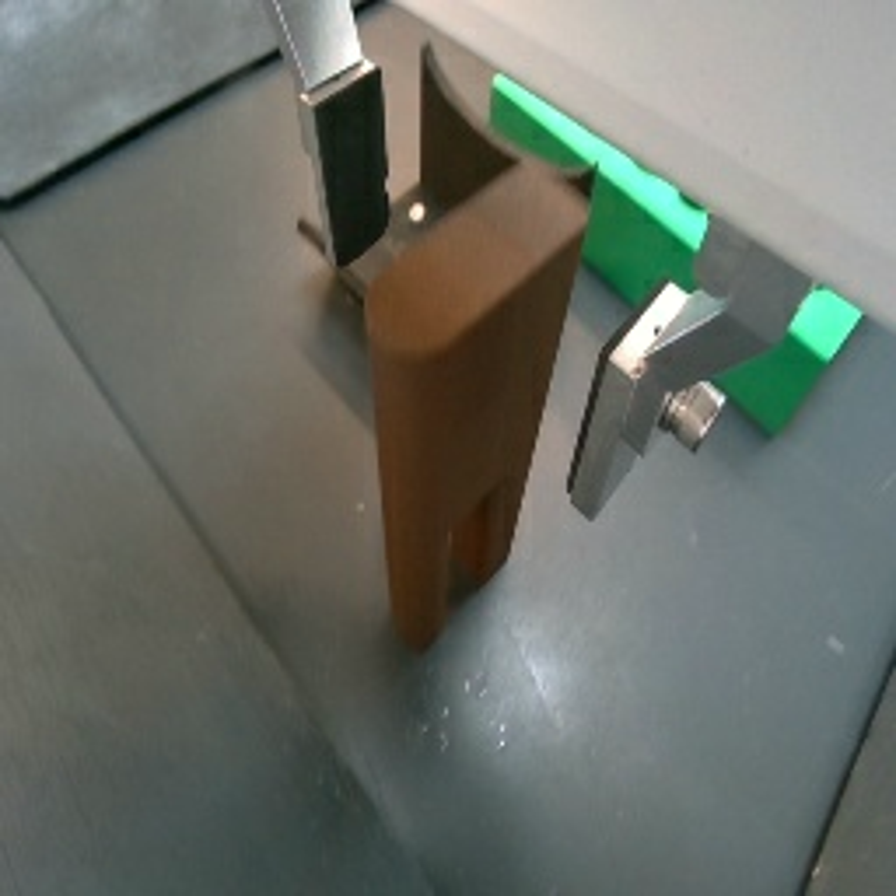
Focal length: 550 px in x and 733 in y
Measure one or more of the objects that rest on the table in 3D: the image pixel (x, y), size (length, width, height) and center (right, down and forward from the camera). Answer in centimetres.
- brown plastic block: [463, 327], [6.2, 2.7, 15.1], [0.4, 0.8, 19.3] cm

